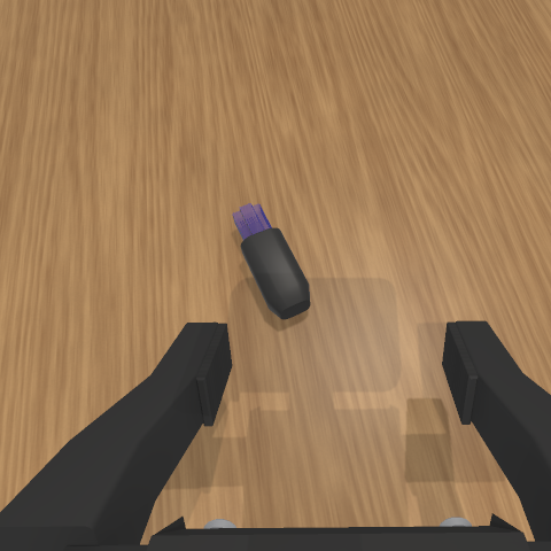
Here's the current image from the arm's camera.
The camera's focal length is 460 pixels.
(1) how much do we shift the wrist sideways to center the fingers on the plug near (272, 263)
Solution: 0.9 inches to the left, approximately.
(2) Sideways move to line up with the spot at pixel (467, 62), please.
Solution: It's 2.8 inches to the right.
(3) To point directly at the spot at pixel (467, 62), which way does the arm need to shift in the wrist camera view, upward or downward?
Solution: The gripper should go up.
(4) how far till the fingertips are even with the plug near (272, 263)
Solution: The plug near (272, 263): 1.6 inches.
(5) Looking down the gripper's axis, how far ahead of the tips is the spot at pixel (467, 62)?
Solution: I'd say 6.2 inches.
